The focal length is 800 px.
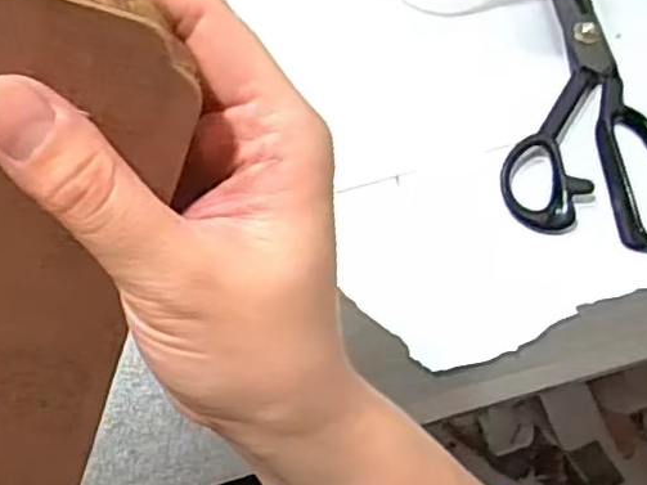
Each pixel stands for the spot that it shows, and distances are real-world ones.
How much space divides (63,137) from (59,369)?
0.083 m

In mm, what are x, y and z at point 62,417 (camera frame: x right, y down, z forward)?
(-79, 53, 237)

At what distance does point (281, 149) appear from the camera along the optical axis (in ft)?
0.656

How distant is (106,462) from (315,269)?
254 millimetres

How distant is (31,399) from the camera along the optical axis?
232 mm

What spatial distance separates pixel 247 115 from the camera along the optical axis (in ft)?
0.656

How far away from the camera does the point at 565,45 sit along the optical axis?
50.5cm

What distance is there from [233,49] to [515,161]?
0.319 m

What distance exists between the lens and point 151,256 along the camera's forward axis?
182mm

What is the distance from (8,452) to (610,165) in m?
0.369

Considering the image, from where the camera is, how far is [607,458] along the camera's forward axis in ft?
3.904

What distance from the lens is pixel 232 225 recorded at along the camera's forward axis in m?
0.202

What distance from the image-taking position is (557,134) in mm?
486

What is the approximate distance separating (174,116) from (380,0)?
0.368 m

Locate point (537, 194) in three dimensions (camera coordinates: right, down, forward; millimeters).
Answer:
(121, -27, 471)

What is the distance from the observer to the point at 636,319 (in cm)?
44.1

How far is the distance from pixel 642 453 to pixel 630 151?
33.40 inches

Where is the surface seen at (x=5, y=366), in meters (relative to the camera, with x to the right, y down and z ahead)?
(-0.091, 0.035, 0.223)
